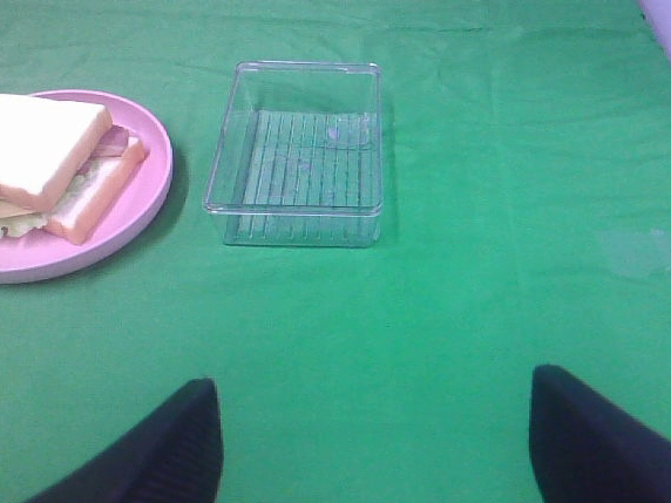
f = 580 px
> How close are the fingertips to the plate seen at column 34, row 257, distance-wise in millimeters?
396 millimetres
